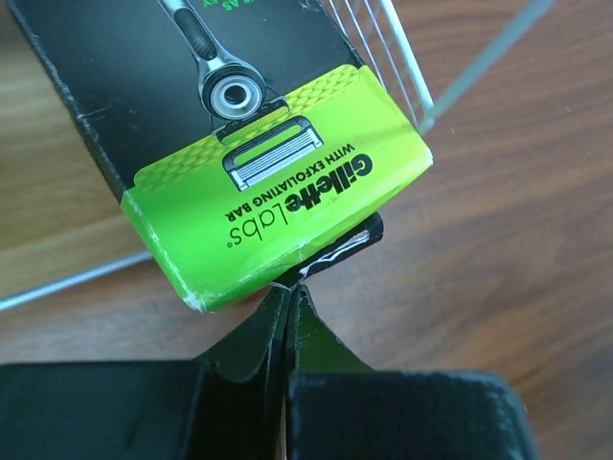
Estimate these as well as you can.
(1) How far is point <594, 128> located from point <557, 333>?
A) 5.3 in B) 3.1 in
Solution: A) 5.3 in
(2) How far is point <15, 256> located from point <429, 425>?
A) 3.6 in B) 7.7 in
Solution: B) 7.7 in
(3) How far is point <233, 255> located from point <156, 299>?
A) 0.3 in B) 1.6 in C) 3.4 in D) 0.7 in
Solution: C) 3.4 in
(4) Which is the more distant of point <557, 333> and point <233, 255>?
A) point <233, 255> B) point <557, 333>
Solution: B) point <557, 333>
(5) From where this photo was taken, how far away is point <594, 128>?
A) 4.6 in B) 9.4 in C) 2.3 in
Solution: B) 9.4 in
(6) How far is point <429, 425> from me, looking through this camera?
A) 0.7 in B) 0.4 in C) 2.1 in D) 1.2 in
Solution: D) 1.2 in
